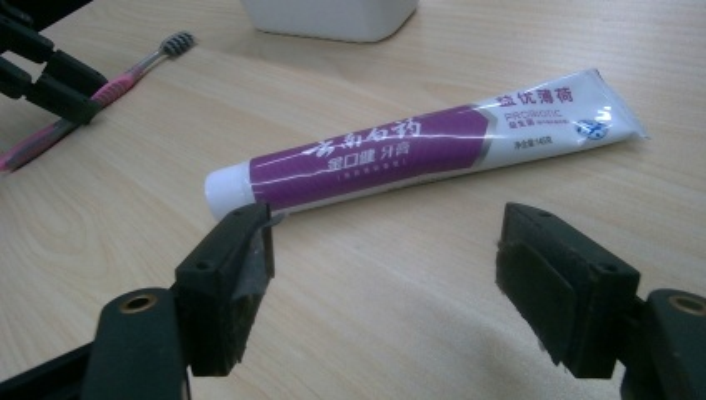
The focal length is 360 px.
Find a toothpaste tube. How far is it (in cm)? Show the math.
Location: (561, 117)
Edge pixels: (206, 199), (621, 101)
Apparent size = sqrt((621 - 206)**2 + (199 - 101)**2) = 426 px
Real size ~ 19.6 cm
Depth = focal length * real size / apparent size = 360 * 19.6 / 426 = 16.6 cm
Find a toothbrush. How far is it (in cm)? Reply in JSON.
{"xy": [180, 42], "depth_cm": 32.7}
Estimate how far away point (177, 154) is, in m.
0.240
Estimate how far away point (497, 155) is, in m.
0.161
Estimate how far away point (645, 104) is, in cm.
17.6
